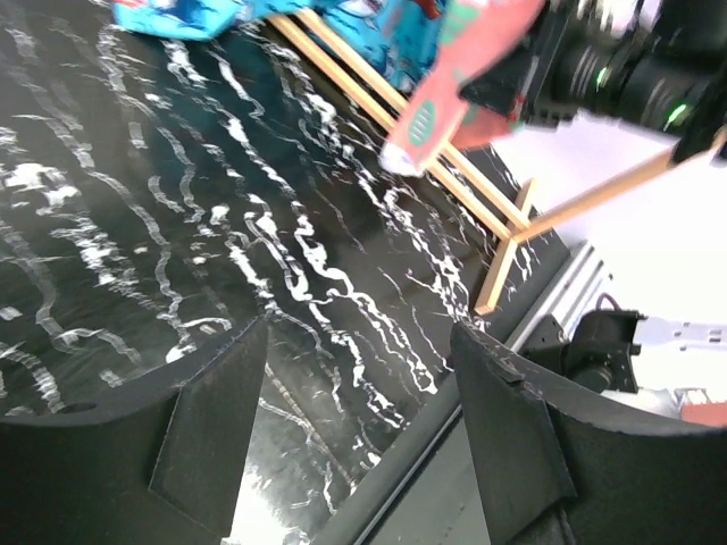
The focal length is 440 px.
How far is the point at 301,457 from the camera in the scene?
1.292ft

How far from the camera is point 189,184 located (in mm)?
422

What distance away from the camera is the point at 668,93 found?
0.290 meters

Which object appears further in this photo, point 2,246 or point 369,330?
point 369,330

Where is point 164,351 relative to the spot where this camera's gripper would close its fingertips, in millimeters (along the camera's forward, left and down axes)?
(214, 164, 42)

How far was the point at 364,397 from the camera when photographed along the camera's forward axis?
44.6 centimetres

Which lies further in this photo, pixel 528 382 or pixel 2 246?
pixel 2 246

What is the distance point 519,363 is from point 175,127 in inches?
17.03

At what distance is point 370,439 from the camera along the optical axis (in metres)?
0.434

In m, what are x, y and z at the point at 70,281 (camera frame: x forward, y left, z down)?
(0.345, 0.231, 0.003)

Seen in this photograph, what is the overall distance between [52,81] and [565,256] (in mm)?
717

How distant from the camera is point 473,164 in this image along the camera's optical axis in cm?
66.7

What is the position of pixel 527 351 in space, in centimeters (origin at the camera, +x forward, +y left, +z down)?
(57.5, -21.2, 9.7)

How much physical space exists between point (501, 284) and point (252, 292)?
0.333 meters

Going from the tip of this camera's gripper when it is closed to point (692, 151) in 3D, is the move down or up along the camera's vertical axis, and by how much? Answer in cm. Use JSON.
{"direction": "up", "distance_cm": 10.6}

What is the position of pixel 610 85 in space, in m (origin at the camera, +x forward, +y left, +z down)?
(0.314, -0.176, -0.137)

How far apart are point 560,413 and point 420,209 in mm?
516

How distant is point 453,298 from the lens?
556mm

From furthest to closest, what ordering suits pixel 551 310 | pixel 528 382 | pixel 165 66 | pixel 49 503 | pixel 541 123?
1. pixel 551 310
2. pixel 165 66
3. pixel 541 123
4. pixel 528 382
5. pixel 49 503

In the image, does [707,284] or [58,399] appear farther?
[707,284]

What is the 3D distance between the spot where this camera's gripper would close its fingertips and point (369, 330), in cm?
32.8

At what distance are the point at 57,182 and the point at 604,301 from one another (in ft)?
2.500

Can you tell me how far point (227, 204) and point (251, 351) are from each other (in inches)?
13.29

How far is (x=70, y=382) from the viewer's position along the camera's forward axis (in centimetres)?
32.4

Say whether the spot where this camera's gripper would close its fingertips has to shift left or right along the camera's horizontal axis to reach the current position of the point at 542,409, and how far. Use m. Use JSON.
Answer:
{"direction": "right", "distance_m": 0.034}

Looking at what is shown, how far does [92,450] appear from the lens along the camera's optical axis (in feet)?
0.173

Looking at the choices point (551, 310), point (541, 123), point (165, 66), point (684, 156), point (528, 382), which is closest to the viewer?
point (528, 382)
